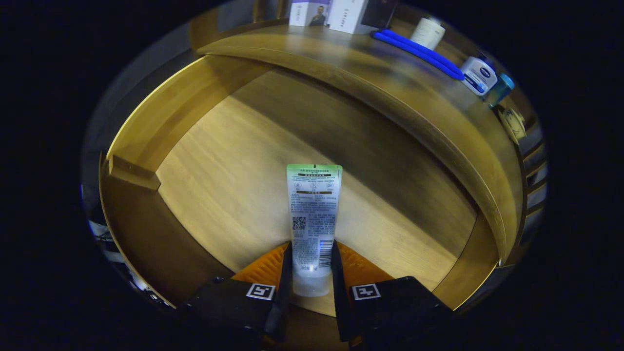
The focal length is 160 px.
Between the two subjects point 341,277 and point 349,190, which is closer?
point 341,277

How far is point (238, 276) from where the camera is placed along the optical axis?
76 millimetres

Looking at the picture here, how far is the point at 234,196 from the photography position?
16.1cm

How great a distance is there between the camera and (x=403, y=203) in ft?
0.559

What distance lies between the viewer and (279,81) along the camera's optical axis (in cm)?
19.9

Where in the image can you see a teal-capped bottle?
[499,88]

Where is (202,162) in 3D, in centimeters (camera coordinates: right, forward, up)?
(-14.4, 16.5, 2.9)

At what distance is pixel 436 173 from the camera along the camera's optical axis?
7.21 inches

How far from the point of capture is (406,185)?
6.91 inches

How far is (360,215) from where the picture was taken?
0.540ft

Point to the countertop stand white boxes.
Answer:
(323, 12)

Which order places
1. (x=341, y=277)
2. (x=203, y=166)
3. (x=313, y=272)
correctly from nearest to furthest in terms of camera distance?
(x=341, y=277)
(x=313, y=272)
(x=203, y=166)

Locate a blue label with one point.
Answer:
[479,74]

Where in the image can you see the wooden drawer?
(146, 122)

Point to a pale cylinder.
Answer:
(428,31)

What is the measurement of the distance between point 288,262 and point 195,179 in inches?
6.24

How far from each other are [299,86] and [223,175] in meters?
0.178

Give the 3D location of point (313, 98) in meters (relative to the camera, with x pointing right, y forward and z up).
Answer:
(-0.003, 0.194, 0.132)

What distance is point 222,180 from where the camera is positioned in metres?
0.163

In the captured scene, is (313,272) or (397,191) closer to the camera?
(313,272)

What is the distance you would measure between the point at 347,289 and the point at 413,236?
0.143 metres

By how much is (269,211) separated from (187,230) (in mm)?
122
